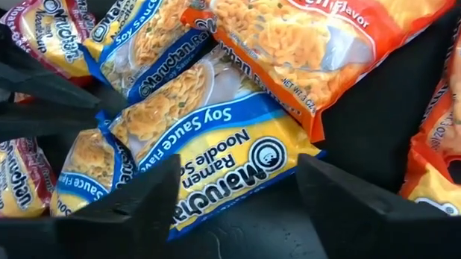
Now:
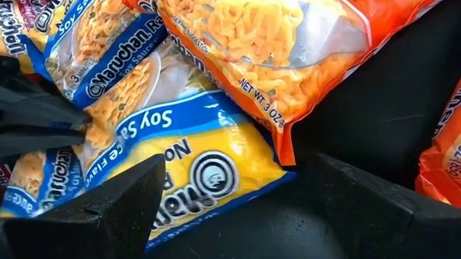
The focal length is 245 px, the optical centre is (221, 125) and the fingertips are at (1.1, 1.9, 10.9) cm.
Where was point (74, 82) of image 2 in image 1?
[130, 82]
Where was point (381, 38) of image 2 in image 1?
[382, 54]
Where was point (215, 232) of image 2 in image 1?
[247, 212]
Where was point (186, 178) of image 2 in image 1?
[246, 158]
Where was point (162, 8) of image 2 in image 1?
[220, 26]
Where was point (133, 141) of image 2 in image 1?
[195, 133]
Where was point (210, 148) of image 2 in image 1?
[265, 134]
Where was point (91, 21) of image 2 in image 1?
[147, 34]
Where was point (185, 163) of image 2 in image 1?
[244, 146]
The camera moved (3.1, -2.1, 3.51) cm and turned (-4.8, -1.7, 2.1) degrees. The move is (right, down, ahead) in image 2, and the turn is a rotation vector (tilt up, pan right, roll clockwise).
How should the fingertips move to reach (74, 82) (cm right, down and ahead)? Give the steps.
Match in image 1: (130, 82)
Lens distortion: small
Without the rotation = (130, 82) rotated by (4.8, 1.7, -2.1) degrees = (135, 64)
Disparity in x = 135 - 74 = 61 px
Pixels from centre = 135 - 221 = -86 px
Depth = (focal length * move right - pixels from centre * move ahead) / disparity = (245 * 3.1 - (-86) * 3.51) / 61 = (759.5 - (-301.86)) / 61 = 1061.36 / 61 = 17.4 cm
Right of the camera = (x - centre x) * depth / focal length = (74 - 221) * 17.4 / 245 = -10.4 cm
Down from the camera = (y - centre y) * depth / focal length = (82 - 125) * 17.4 / 245 = -3.1 cm
Offset = (right, down, depth) - fingertips = (-10.4, -3.1, 17.4) - (1.1, 1.9, 10.9) = (-11.5, -5.0, 6.5) cm
Would the fingertips close on that exact spot? no
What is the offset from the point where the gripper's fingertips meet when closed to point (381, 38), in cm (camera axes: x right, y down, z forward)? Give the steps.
Match in image 1: (382, 54)
Lens distortion: small
Without the rotation = (382, 54) rotated by (4.8, 1.7, -2.1) degrees = (394, 23)
Disparity in y = 23 - 38 = -15 px
Pixels from centre = 23 - 125 = -102 px
Depth = (focal length * move down - pixels from centre * move ahead) / disparity = (245 * (-2.1) - (-102) * 3.51) / (-15) = (-514.5 - (-358.02)) / (-15) = -156.48 / (-15) = 10.4 cm
Right of the camera ≈ 6.9 cm
Down from the camera ≈ -3.8 cm
Offset = (right, down, depth) - fingertips = (6.9, -3.8, 10.4) - (1.1, 1.9, 10.9) = (5.8, -5.7, -0.5) cm
Would the fingertips close on that exact spot? no
